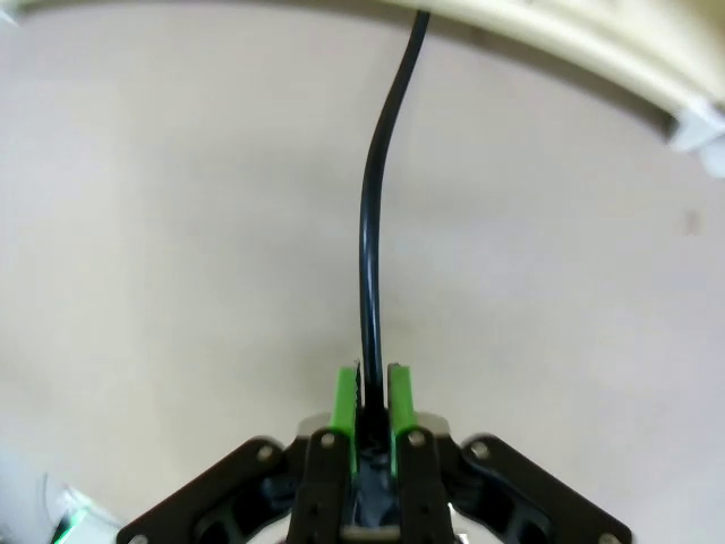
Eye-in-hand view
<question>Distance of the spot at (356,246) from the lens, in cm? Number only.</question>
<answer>21.5</answer>
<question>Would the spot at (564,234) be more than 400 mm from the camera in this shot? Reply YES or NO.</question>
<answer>NO</answer>
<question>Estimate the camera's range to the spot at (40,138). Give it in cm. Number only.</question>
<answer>21.7</answer>
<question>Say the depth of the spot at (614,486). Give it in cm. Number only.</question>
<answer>22.8</answer>
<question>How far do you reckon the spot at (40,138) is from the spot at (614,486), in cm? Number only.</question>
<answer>48.6</answer>
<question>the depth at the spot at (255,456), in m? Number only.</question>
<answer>0.099</answer>
